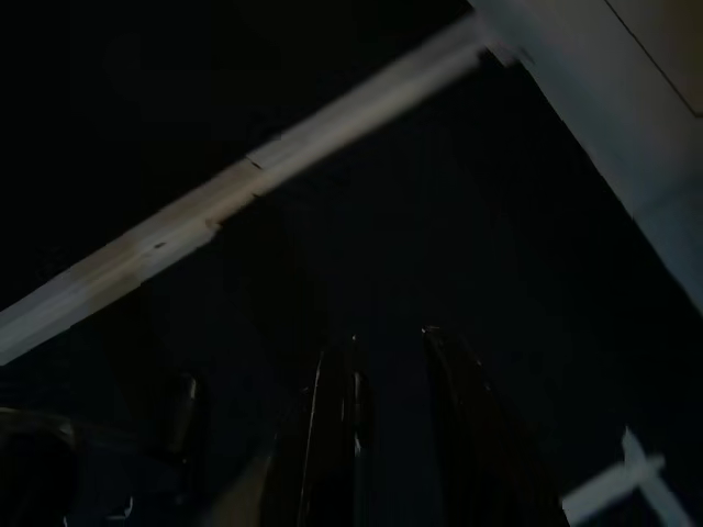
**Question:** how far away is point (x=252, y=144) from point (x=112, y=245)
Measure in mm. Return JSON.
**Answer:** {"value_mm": 224}

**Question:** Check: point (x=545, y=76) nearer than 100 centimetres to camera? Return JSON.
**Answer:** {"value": true}

